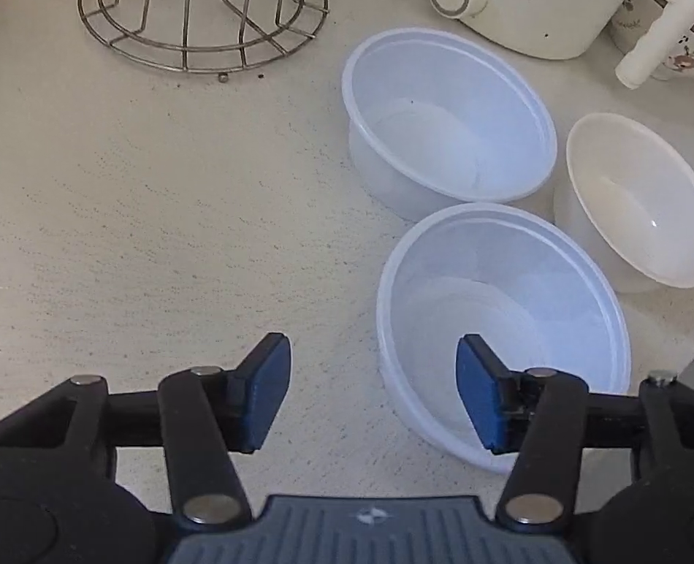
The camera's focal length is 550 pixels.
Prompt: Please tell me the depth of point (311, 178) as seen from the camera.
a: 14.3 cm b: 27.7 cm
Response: b: 27.7 cm

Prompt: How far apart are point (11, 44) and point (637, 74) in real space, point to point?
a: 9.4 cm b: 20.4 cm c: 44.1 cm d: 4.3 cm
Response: c: 44.1 cm

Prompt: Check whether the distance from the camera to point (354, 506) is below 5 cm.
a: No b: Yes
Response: a: No

